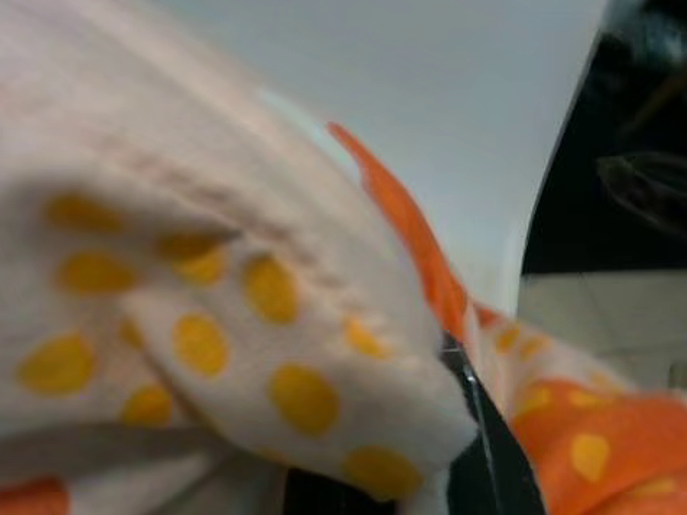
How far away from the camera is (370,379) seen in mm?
58

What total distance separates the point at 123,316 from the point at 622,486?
0.080m

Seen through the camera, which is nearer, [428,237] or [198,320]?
[198,320]

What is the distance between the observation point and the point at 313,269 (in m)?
0.062

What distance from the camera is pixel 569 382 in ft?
0.384

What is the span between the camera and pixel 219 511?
0.256 feet

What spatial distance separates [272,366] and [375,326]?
1.1 cm

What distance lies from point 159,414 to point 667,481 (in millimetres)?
79

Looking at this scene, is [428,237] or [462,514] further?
[428,237]

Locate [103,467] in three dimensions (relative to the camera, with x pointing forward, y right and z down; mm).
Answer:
(70, -29, 25)

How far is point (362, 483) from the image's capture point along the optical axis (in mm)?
63

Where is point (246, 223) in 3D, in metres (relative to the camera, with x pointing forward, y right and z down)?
(0.063, -0.010, -0.004)

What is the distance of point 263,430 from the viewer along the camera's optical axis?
0.062m

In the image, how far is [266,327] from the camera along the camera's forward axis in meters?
0.061

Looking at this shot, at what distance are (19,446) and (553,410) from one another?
0.086 meters

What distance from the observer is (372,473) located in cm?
6.1

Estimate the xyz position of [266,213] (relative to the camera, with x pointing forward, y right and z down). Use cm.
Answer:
(6.3, -0.8, -0.5)

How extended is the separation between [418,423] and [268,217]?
2.6 centimetres

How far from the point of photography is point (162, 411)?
0.066m
